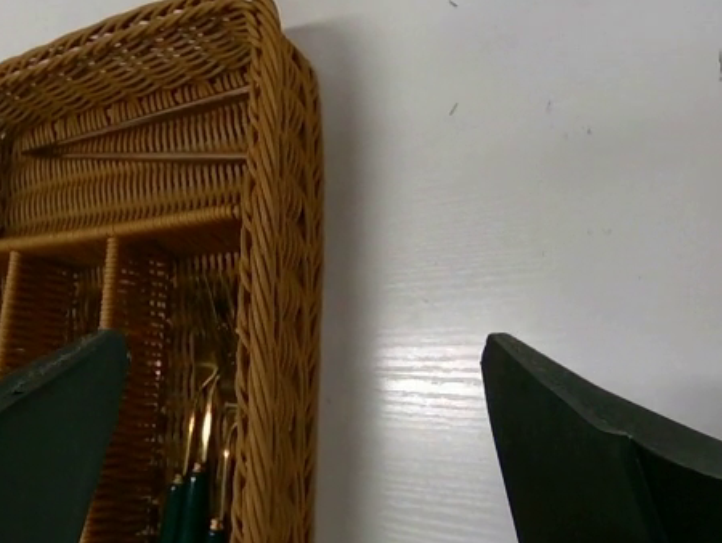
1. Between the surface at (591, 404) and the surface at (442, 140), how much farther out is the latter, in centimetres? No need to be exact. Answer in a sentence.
It's 22 cm deeper.
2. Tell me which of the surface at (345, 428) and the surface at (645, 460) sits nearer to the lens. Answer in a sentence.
The surface at (645, 460) is closest.
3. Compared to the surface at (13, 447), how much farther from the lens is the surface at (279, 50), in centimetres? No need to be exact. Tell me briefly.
Something like 21 cm.
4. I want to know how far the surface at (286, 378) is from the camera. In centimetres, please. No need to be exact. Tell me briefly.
Close to 30 cm.
